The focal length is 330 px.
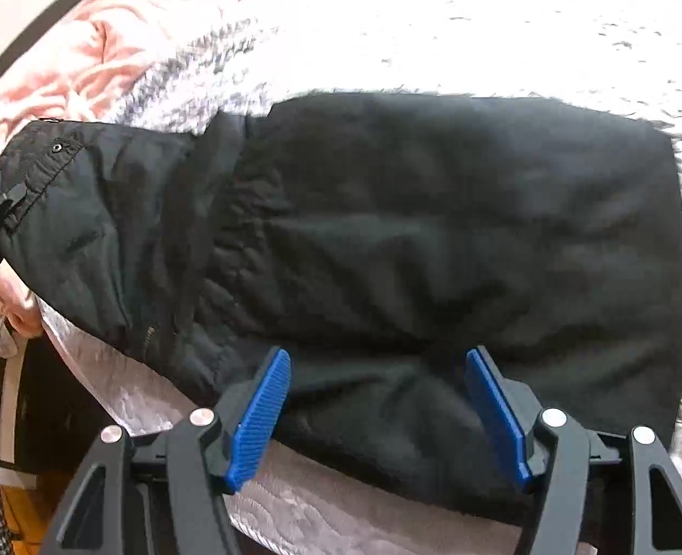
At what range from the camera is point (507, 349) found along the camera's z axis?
0.502ft

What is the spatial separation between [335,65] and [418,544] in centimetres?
45.9

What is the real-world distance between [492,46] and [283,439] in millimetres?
409

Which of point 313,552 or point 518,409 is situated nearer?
point 518,409

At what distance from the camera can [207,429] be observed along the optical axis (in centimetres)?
7.1

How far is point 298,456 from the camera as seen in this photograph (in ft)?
0.662

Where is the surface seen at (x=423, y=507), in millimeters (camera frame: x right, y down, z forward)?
(45, 139, 161)

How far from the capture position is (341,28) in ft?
1.270

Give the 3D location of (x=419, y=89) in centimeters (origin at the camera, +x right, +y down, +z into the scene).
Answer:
(7.1, -17.9, 27.4)

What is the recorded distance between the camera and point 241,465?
0.222 feet

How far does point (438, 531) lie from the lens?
0.491ft

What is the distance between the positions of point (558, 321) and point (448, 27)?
1.205 feet

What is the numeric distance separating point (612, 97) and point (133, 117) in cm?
80.3

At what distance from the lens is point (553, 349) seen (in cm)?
14.3

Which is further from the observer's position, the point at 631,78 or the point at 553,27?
the point at 553,27

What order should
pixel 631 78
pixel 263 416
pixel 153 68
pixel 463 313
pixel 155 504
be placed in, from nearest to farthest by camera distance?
pixel 155 504
pixel 263 416
pixel 463 313
pixel 631 78
pixel 153 68

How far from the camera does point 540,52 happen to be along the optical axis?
244 millimetres
